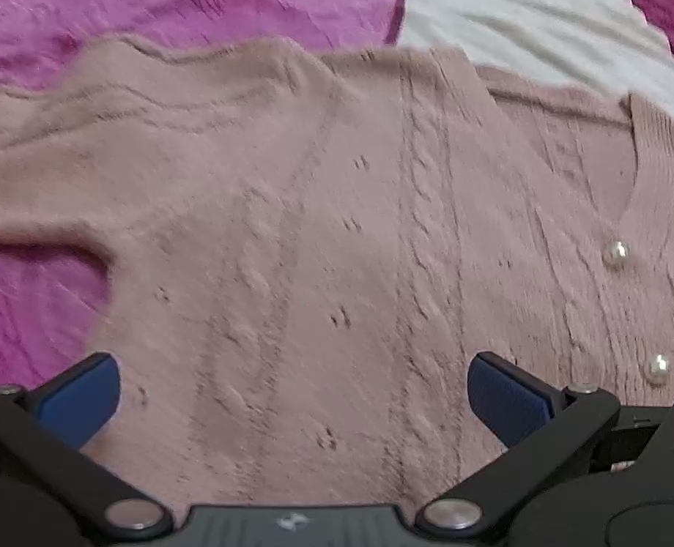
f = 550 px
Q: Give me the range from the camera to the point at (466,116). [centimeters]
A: 31.8 cm
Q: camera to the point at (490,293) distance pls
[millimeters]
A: 231 mm
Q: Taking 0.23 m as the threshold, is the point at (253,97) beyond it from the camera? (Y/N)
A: Y
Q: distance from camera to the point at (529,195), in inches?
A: 11.1 in
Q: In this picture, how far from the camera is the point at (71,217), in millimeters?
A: 211 mm
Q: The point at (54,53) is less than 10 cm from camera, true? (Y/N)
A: N
